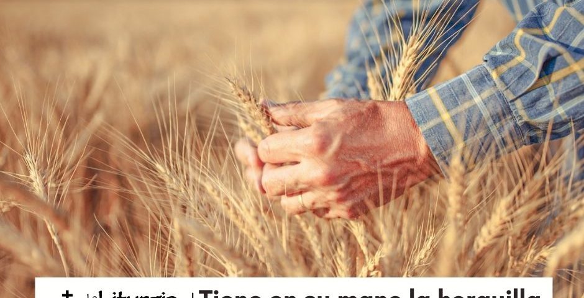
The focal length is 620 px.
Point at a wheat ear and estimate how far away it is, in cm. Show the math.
Location: (43, 196)
Edge pixels: (27, 153), (68, 275)
Size in the image = sqrt((68 - 27)**2 + (275 - 153)**2) = 129 px
Actual size ~ 10.0 cm
Distance from the camera = focal length * actual size / size in the image = 620 * 10.0 / 129 = 48.1 cm
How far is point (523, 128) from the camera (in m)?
0.472
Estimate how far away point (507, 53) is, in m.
0.472
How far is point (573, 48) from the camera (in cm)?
45.4
